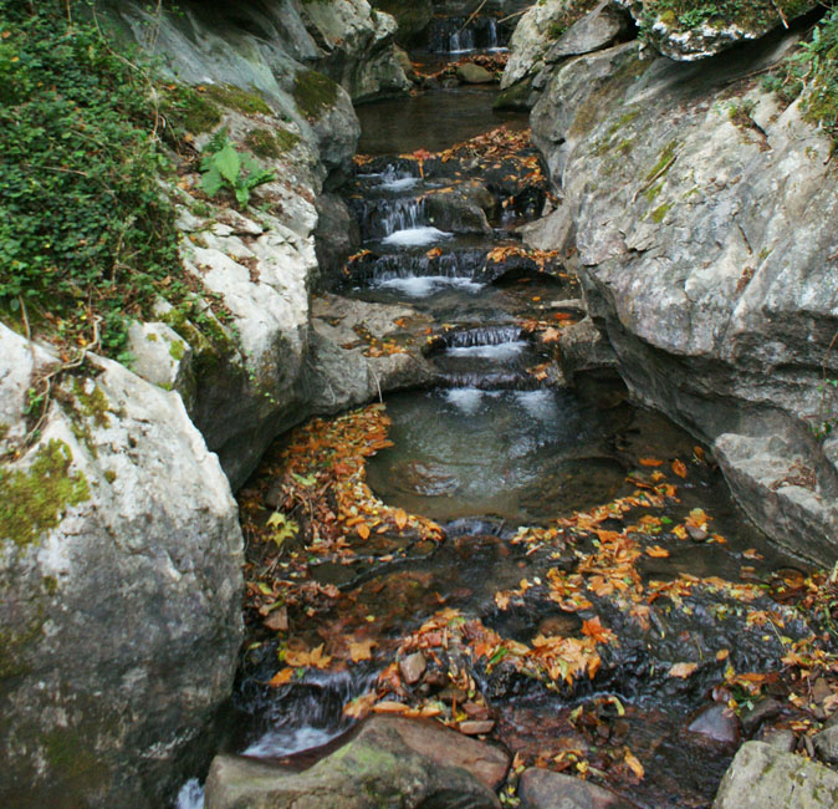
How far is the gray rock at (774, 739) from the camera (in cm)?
433.2
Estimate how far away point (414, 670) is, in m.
4.836
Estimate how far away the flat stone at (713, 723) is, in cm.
456.6
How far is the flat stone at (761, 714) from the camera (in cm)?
453.5
